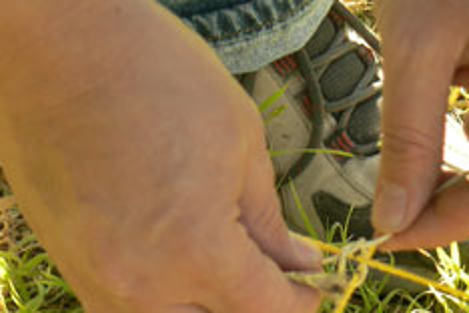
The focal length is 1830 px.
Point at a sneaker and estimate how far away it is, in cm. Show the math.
Location: (331, 129)
Edges: (335, 3), (341, 239)
Size in pixels = √((341 − 335)² + (239 − 3)²) = 236 px
Actual size ≈ 14.0 cm
Distance = focal length × actual size / size in pixels = 1830 × 14.0 / 236 = 108.6 cm
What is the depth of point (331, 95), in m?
1.098
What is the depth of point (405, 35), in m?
0.813
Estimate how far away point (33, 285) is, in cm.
103.2
